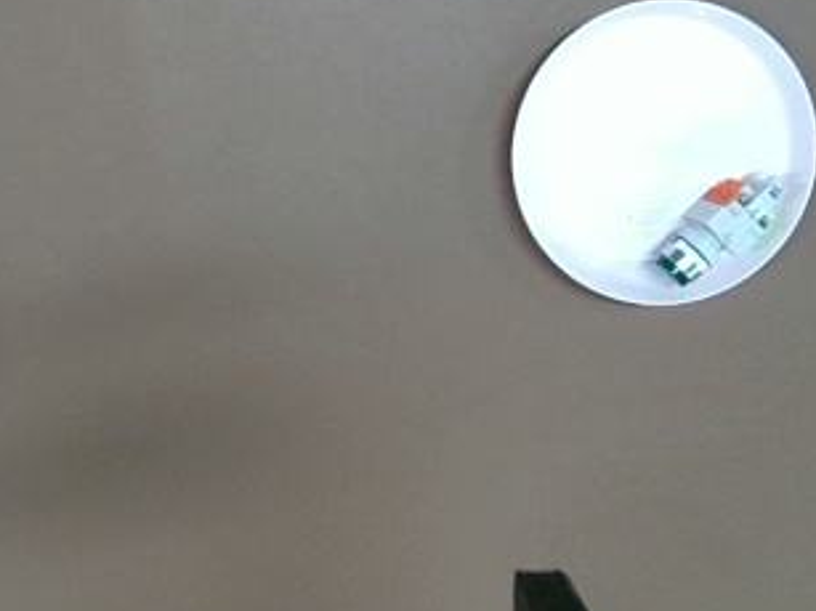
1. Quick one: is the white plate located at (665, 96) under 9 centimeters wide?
No.
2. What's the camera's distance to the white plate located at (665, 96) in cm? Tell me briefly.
Roughly 62.4 centimeters.
